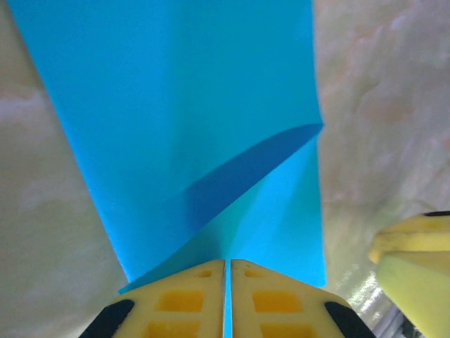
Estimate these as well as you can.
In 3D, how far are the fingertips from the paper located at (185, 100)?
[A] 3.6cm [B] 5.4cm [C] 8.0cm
[B] 5.4cm
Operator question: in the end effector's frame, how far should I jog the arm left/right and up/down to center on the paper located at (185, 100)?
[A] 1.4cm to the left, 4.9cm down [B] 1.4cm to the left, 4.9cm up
[B] 1.4cm to the left, 4.9cm up
